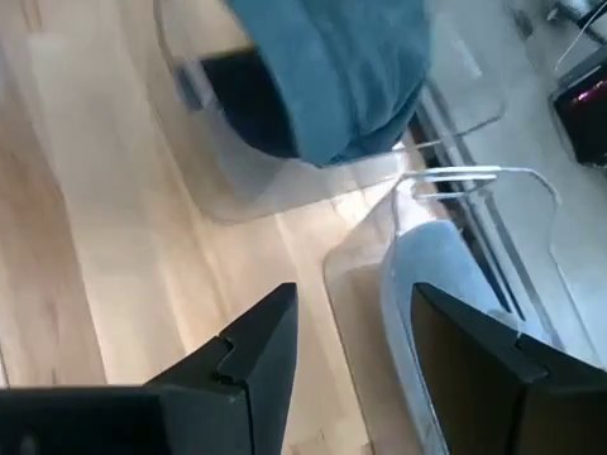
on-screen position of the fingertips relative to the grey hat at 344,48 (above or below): Below
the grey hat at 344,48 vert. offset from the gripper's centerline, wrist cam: Up by 2.8 inches
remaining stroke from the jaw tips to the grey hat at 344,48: 7.6 inches
